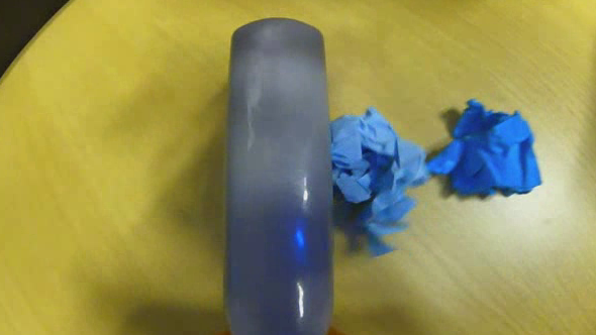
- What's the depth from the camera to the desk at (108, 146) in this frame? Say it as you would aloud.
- seventeen centimetres
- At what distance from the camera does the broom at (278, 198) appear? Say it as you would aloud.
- eleven centimetres
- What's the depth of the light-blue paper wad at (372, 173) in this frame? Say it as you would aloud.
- thirteen centimetres
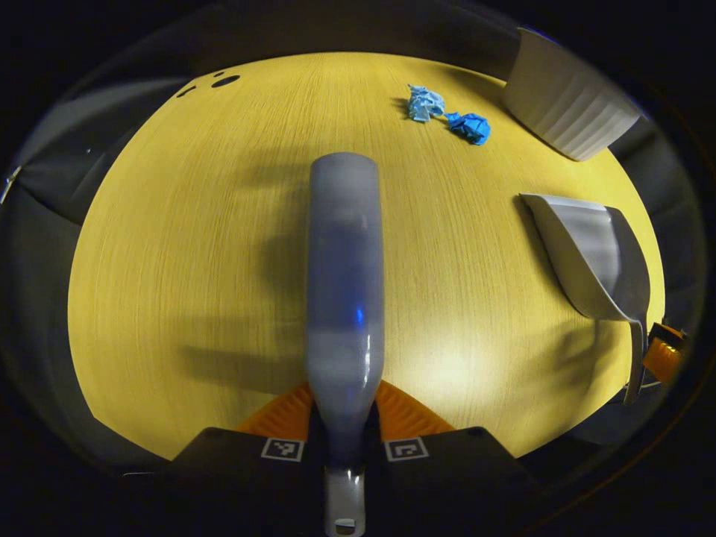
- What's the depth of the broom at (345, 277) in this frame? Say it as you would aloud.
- eleven centimetres
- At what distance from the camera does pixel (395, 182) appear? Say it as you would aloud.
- nineteen centimetres
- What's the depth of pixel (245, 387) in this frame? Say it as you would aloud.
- fourteen centimetres
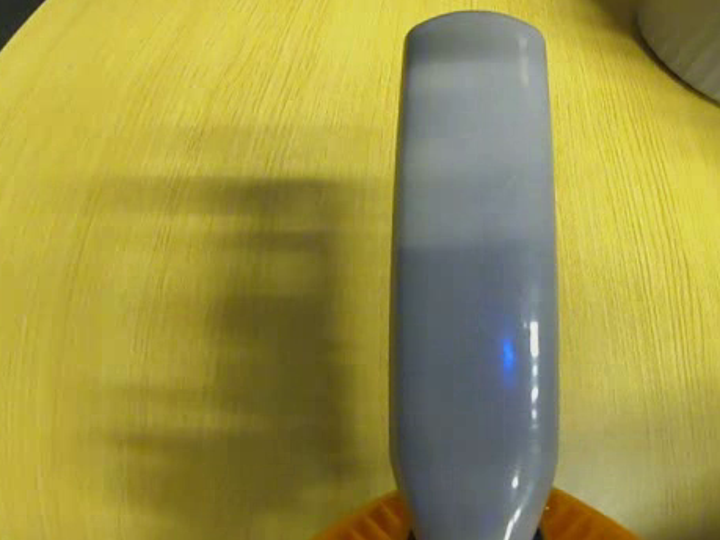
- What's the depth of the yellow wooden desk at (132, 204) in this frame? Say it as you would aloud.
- twenty-eight centimetres
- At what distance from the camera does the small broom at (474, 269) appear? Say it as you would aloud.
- eleven centimetres
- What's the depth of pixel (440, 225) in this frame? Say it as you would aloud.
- eleven centimetres
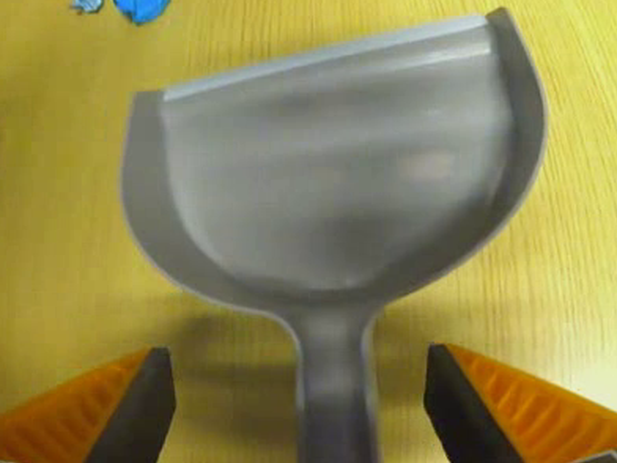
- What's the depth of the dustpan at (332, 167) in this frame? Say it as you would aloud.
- twenty-two centimetres
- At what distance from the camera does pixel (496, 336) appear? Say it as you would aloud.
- nineteen centimetres
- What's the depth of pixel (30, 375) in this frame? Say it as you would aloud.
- twenty-four centimetres
